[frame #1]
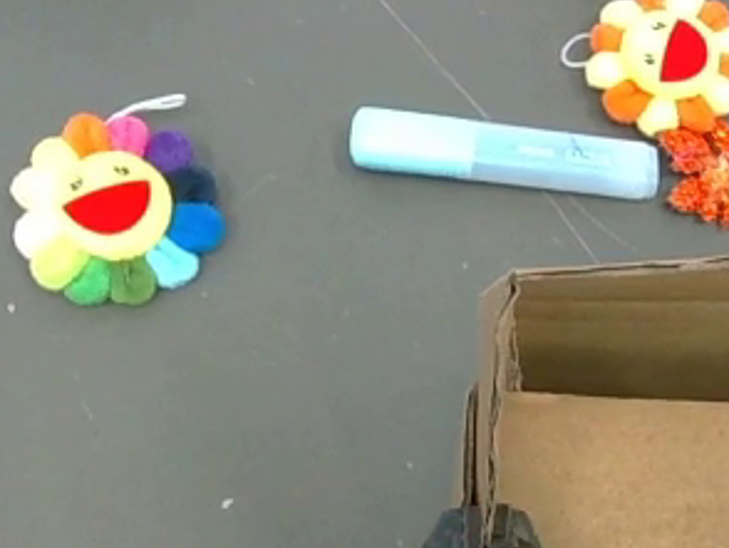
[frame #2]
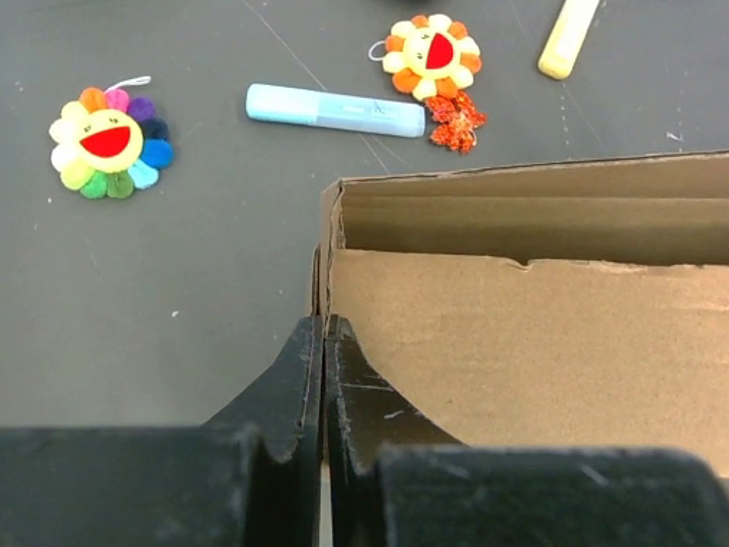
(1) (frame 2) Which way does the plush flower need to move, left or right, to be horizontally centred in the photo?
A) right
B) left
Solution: A) right
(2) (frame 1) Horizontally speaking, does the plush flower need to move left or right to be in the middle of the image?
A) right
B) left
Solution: A) right
